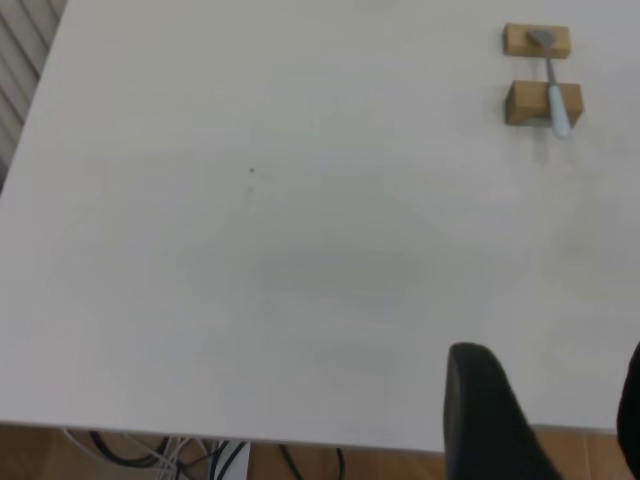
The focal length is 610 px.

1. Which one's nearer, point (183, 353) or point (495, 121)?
point (183, 353)
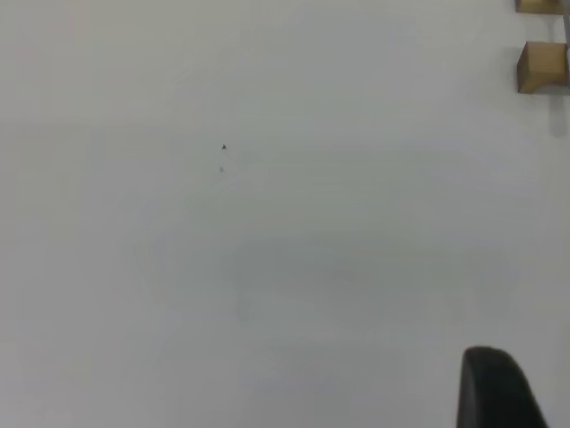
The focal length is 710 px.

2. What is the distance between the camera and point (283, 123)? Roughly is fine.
565 millimetres
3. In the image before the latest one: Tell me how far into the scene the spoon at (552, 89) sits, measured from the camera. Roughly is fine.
547 millimetres
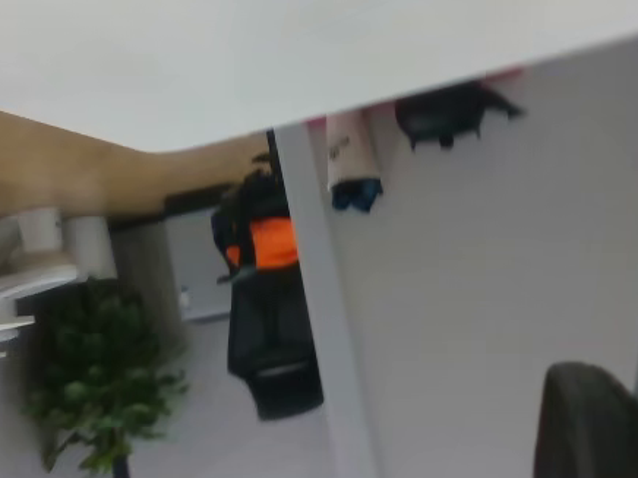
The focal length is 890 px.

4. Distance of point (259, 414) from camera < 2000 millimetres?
no
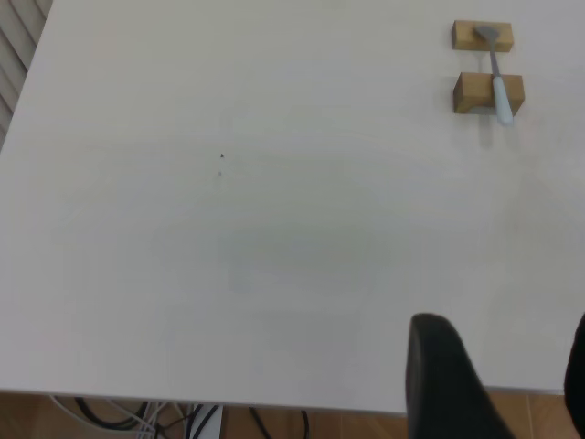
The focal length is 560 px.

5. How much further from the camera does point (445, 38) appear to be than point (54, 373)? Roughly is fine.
154 millimetres
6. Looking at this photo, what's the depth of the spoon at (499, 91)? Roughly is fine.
543 millimetres
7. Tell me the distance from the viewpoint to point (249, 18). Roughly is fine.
631 millimetres
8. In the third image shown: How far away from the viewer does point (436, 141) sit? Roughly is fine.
1362 millimetres
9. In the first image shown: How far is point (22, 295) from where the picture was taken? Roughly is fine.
503 millimetres
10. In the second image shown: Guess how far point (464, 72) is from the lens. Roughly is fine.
580 millimetres
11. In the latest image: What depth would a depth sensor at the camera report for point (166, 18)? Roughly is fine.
631 millimetres
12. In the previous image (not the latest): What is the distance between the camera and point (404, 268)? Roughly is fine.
1421 millimetres
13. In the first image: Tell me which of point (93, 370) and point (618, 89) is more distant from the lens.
point (618, 89)
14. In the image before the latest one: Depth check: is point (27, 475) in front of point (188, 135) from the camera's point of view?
no
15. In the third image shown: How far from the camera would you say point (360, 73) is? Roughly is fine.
519 millimetres
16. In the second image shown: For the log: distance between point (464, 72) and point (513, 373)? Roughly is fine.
503 millimetres
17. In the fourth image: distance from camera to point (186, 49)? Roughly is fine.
612 millimetres
